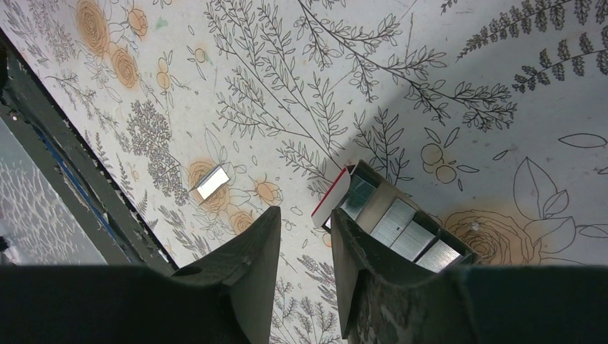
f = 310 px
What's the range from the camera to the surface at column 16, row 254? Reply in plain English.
The range from the camera to the surface at column 16, row 254 is 60.0 cm.
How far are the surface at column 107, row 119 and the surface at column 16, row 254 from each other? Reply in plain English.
The segment joining the surface at column 107, row 119 and the surface at column 16, row 254 has a length of 56.2 cm.
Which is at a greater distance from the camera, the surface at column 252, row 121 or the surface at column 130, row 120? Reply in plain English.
As for the surface at column 252, row 121 and the surface at column 130, row 120, the farther away is the surface at column 130, row 120.
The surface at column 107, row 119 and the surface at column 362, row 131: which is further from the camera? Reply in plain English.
Between the surface at column 107, row 119 and the surface at column 362, row 131, the more distant from the lens is the surface at column 107, row 119.
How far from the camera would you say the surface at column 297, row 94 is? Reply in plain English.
The surface at column 297, row 94 has a depth from the camera of 15.7 cm.
